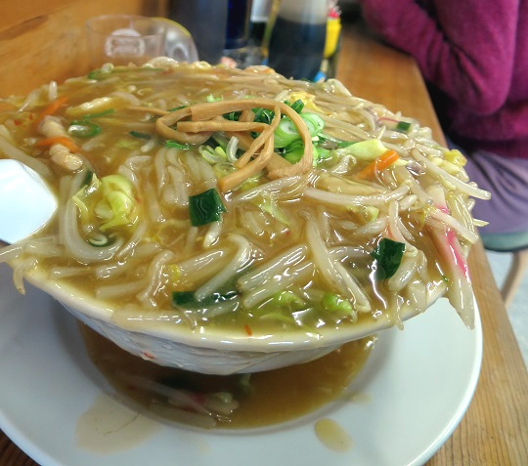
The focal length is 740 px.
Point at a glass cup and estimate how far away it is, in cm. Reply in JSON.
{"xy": [124, 39], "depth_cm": 64.0}
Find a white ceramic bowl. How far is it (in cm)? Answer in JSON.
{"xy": [211, 341], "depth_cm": 33.5}
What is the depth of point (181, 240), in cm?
36.8
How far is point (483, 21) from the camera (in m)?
0.866
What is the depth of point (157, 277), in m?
0.352
